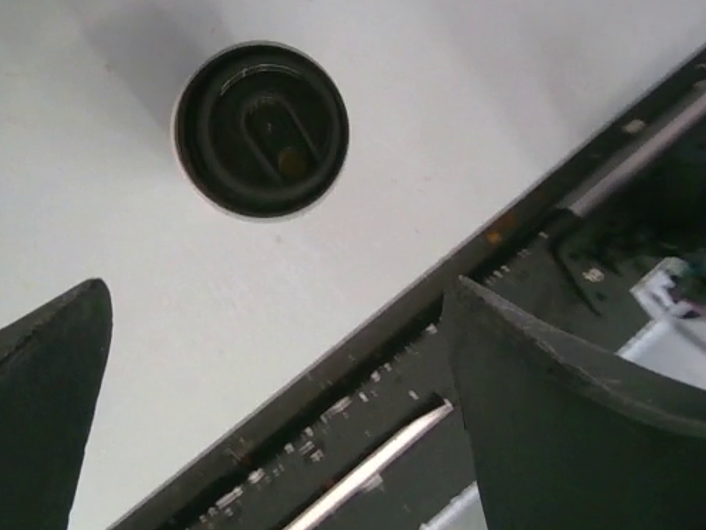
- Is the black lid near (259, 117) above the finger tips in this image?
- yes
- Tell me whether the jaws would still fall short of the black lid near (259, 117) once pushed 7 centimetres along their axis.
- yes
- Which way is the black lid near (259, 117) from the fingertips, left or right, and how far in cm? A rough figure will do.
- left 1 centimetre
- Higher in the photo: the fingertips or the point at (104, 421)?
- the fingertips
